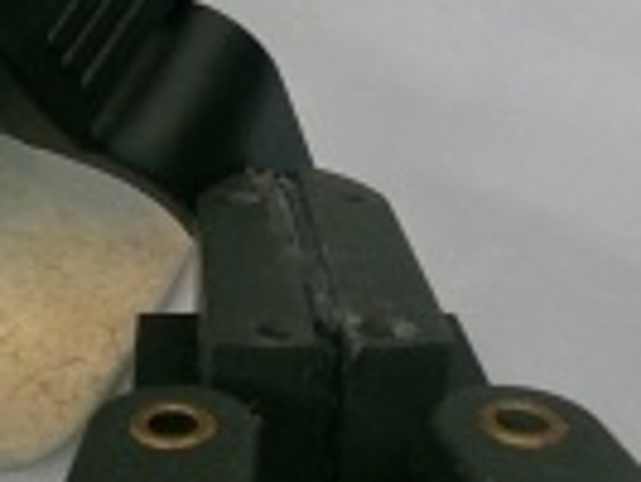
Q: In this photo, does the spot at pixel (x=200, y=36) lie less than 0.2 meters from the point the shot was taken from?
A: yes
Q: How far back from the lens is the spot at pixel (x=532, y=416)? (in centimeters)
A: approx. 7.6 centimeters
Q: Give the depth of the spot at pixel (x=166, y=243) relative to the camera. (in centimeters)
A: approx. 17.3 centimeters
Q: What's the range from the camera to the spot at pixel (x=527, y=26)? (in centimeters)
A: approx. 18.5 centimeters
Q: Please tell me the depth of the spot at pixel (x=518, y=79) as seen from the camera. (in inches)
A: approx. 7.1 inches
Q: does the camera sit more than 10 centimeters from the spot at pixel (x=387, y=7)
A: yes
